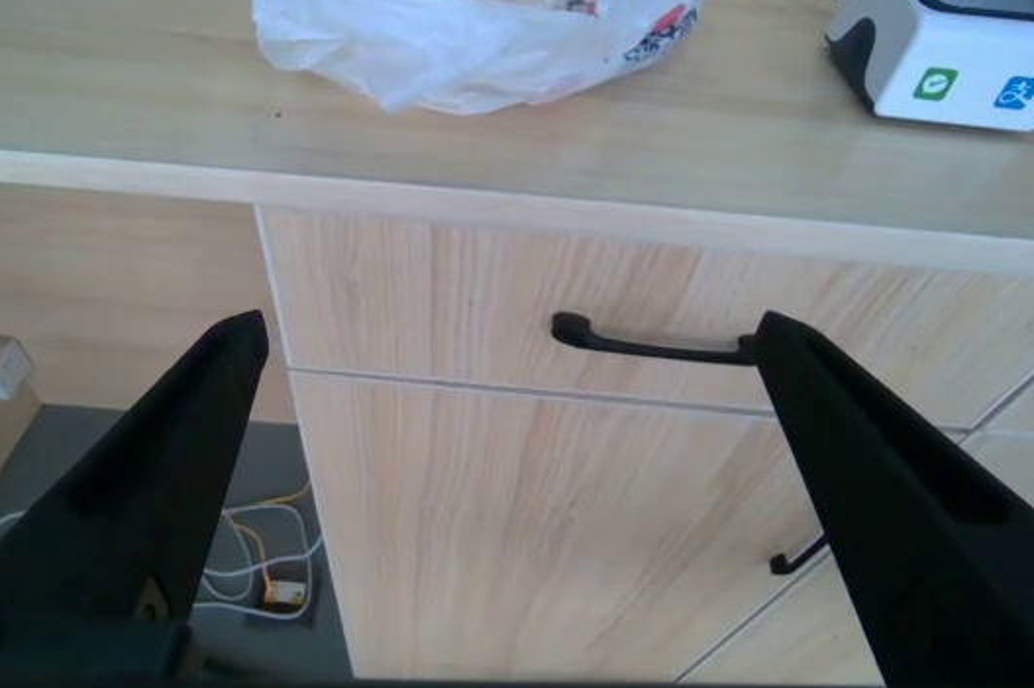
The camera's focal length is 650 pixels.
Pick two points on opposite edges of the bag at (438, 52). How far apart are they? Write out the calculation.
Physical size ≈ 20.7 cm
Edges: (263, 52), (666, 52)
Size in the image = 666 - 263 = 403 px
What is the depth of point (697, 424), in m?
0.413
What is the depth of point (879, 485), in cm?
9.2
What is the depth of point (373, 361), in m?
0.396
